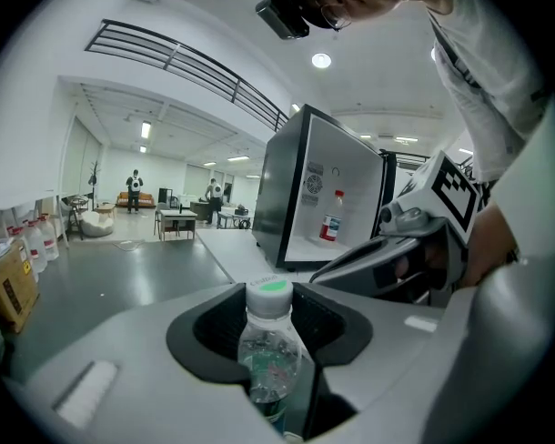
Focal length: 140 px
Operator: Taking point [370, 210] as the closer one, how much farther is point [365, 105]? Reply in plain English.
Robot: Roughly 12.8 feet.
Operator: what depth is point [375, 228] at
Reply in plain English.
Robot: Approximately 1.7 feet.
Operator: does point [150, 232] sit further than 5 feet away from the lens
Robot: yes
